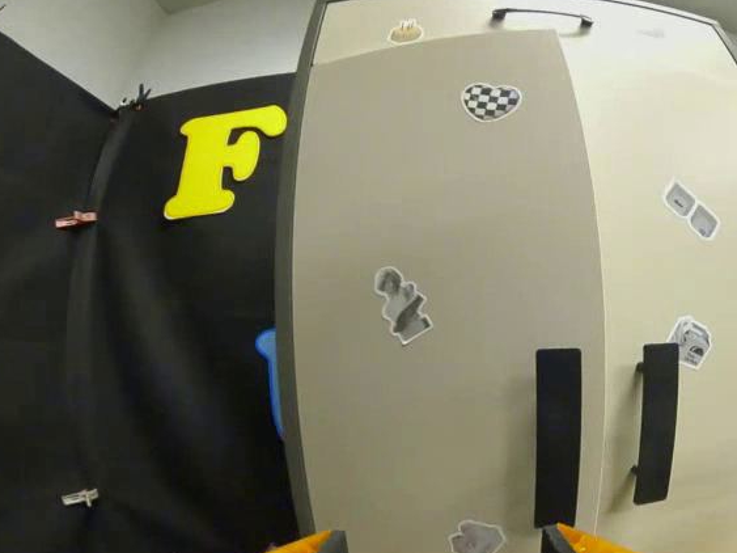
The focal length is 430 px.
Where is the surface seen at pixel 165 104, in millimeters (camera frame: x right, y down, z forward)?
(-602, -579, 1021)

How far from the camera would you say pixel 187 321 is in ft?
2.899

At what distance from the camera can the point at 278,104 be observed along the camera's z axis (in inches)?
39.68

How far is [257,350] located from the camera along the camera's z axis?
871 mm

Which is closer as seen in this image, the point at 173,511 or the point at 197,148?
the point at 173,511

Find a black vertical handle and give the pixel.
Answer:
(557, 437)

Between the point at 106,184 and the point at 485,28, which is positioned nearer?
the point at 485,28

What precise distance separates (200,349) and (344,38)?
0.744m

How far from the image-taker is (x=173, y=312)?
0.886m

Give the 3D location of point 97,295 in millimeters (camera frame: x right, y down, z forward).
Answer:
(-669, 21, 874)

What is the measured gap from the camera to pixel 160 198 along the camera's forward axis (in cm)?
94.6

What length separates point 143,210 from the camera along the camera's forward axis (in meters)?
0.936

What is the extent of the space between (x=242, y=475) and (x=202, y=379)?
0.259 m

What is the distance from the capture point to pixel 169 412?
840 millimetres

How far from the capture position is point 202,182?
95.6cm

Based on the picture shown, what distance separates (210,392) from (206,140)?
2.287 ft

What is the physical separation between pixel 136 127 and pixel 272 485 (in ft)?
3.664

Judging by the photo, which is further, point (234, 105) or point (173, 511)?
point (234, 105)
